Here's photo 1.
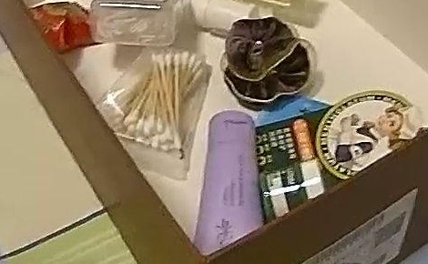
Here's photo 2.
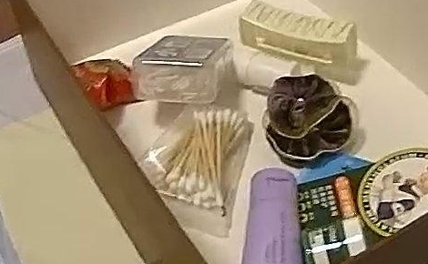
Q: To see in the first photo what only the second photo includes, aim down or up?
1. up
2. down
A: 1.
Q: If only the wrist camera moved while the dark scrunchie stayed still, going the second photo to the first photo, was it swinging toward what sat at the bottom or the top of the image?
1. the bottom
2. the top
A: 1.
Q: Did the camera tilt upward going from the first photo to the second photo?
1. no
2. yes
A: 2.
